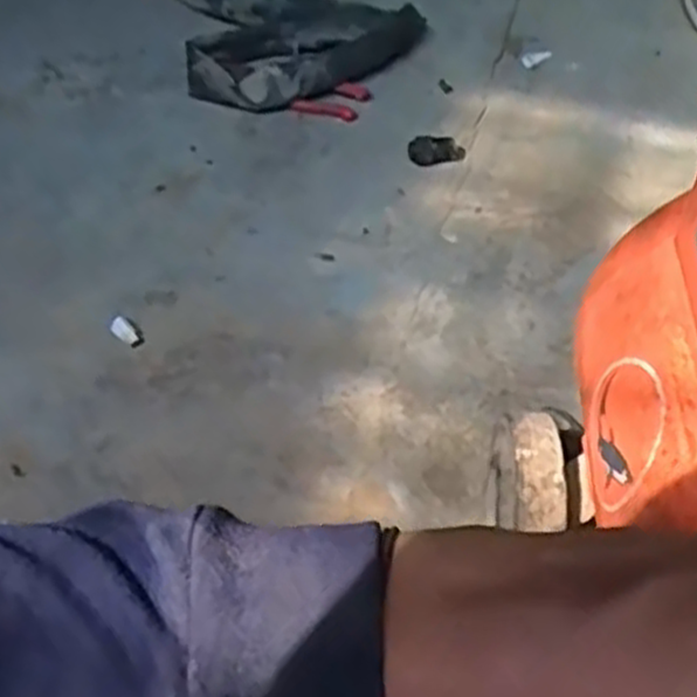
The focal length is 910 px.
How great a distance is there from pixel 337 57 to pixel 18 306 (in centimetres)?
41.0

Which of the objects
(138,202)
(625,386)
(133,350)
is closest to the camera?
(625,386)

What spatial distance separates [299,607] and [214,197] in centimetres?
68.3

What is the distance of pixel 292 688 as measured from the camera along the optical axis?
210mm

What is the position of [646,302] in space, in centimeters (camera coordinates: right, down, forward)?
(14.9, -2.3, 45.1)

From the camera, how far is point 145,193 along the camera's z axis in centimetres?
86.0

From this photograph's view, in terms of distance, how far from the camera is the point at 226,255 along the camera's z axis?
0.797m

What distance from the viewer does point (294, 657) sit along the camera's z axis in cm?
21.0

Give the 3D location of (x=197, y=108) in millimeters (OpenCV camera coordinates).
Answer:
(-158, -252, 943)

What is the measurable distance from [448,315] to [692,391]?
0.350m

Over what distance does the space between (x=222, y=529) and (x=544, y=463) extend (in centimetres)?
31.3

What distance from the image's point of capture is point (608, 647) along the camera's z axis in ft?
0.689

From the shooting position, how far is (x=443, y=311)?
74.2cm

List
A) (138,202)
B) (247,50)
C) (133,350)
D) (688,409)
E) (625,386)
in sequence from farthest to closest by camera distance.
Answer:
1. (247,50)
2. (138,202)
3. (133,350)
4. (625,386)
5. (688,409)

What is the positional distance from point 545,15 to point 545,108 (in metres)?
0.186

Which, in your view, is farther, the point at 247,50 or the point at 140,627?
the point at 247,50

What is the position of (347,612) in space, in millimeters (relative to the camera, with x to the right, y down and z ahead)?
(0, 62, 217)

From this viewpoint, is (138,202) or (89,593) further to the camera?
(138,202)

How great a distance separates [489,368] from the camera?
2.305 feet

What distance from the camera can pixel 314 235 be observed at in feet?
2.658

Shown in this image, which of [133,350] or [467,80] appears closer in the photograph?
[133,350]

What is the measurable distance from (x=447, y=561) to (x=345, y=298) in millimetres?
536

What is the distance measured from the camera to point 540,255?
0.777 m
